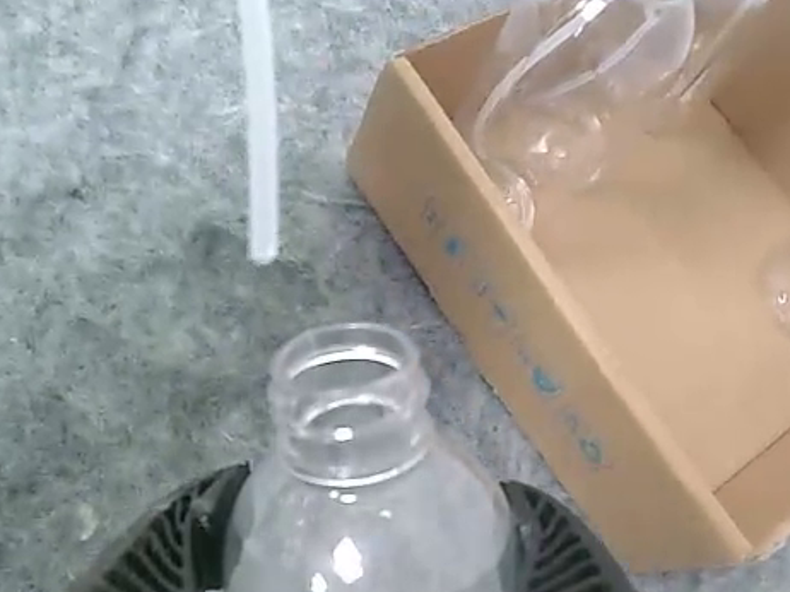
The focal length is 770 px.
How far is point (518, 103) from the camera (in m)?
0.234
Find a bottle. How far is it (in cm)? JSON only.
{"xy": [368, 567], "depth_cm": 11.0}
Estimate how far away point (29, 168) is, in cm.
23.1
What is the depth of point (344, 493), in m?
0.112
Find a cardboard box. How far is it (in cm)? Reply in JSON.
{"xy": [695, 432], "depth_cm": 25.3}
